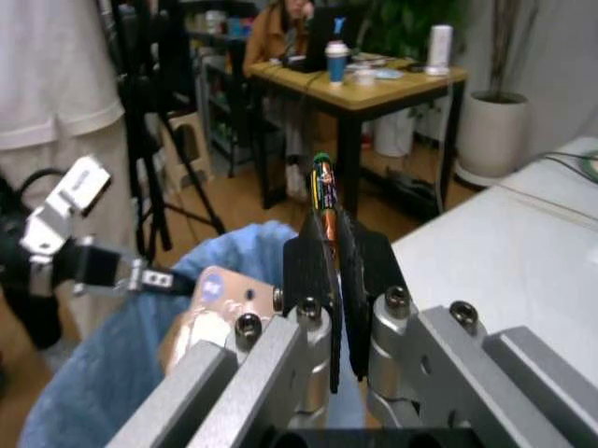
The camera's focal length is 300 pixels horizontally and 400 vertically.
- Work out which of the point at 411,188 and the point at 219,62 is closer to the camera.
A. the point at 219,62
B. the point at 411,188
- B.
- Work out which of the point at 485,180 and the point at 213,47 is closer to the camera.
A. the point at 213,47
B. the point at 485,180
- B.
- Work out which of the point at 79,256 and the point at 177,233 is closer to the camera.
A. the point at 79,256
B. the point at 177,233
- A.
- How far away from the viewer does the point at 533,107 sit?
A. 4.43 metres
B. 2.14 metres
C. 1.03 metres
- B.
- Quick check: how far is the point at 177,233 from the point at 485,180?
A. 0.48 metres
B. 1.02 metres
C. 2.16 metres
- C.
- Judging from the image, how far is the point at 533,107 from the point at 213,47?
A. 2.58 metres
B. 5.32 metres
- A.
